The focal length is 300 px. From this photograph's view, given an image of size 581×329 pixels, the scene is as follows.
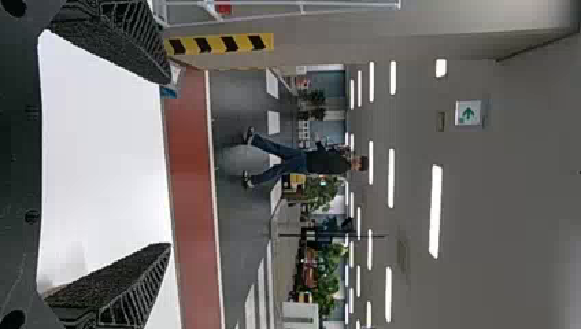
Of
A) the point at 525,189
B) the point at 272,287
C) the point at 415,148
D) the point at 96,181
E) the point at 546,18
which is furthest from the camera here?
the point at 272,287

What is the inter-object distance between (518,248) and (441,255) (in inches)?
61.95

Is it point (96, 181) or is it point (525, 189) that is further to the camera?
point (525, 189)

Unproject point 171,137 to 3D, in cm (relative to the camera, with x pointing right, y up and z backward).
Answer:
(-95.5, 20.6, -238.5)

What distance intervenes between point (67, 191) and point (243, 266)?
435.2cm

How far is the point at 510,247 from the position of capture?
250.2cm

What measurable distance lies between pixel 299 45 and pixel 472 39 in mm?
1170

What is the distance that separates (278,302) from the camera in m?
7.31

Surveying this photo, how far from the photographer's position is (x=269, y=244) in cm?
653.5

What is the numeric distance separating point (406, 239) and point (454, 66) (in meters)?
3.17

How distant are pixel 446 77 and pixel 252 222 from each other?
3.61 meters

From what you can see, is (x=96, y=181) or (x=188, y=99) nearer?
(x=96, y=181)

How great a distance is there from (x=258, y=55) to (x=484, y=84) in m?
2.21

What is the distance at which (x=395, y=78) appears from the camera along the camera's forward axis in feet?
20.01

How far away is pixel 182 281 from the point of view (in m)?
2.73

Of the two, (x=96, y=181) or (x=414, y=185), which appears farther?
(x=414, y=185)

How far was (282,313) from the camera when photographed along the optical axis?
7.20 meters

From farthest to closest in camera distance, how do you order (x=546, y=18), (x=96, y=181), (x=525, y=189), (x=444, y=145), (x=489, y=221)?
1. (x=444, y=145)
2. (x=489, y=221)
3. (x=525, y=189)
4. (x=546, y=18)
5. (x=96, y=181)

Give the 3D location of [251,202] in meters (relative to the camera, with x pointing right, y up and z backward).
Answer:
(-0.663, -0.659, -5.032)

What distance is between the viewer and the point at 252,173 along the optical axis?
16.909 ft

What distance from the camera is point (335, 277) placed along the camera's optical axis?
11.21 m

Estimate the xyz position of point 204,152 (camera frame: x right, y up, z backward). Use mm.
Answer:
(-877, 107, -3035)

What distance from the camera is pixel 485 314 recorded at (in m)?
2.88
